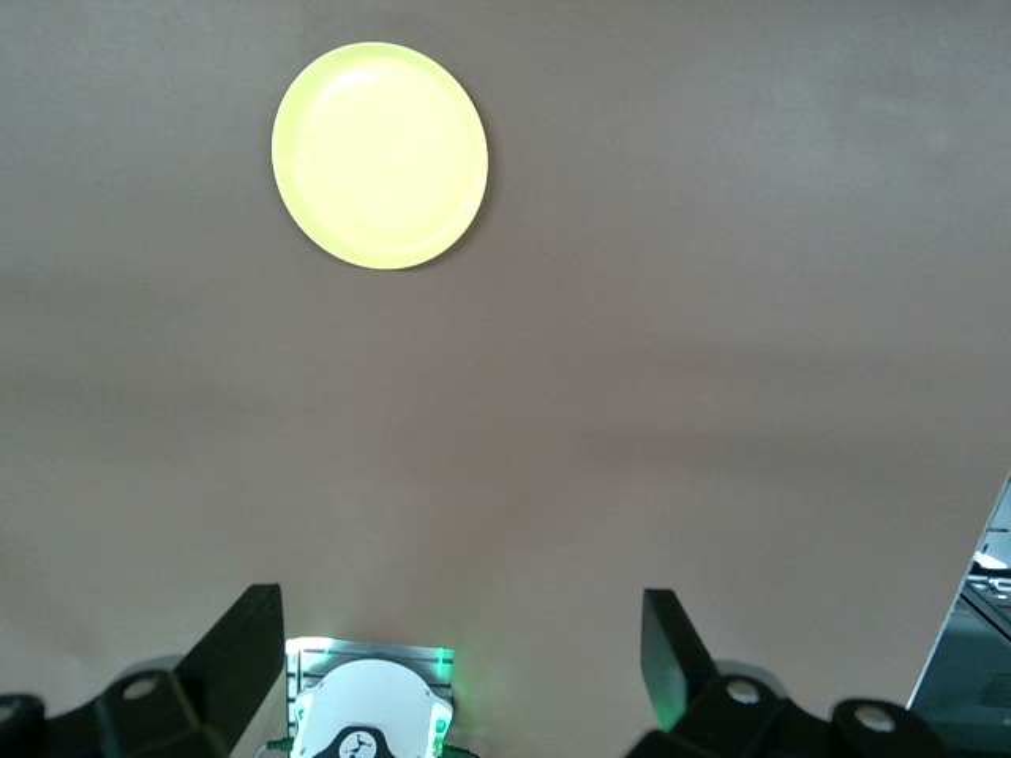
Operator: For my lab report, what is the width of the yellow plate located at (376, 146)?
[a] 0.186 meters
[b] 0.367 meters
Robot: [a]
